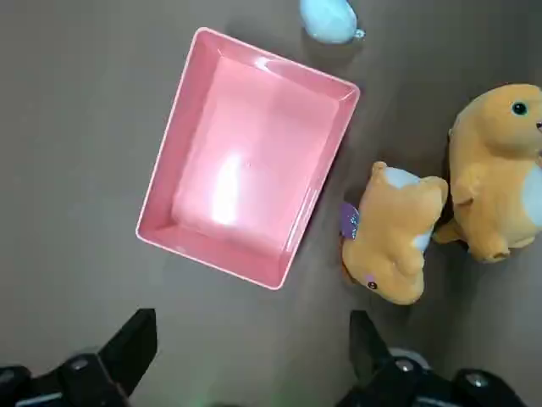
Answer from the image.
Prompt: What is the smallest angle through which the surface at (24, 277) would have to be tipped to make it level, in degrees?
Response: 0 degrees

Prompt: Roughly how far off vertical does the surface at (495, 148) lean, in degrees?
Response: 53 degrees

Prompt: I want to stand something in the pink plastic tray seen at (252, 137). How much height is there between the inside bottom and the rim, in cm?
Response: 9.7 cm

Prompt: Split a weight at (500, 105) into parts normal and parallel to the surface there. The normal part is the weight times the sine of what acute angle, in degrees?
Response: 53 degrees

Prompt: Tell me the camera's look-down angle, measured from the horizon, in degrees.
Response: 80 degrees

